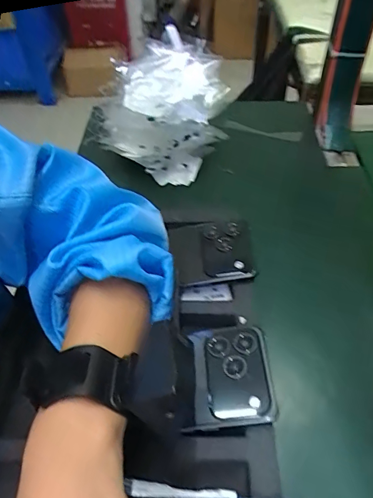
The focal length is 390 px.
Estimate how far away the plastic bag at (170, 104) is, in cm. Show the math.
Endpoints: (199, 43), (120, 155)
Physical size ~ 17.1 cm
Apparent size = sqrt((199 - 120)**2 + (155 - 43)**2) = 137 px
Distance = focal length * physical size / apparent size = 390 * 17.1 / 137 = 48.7 cm
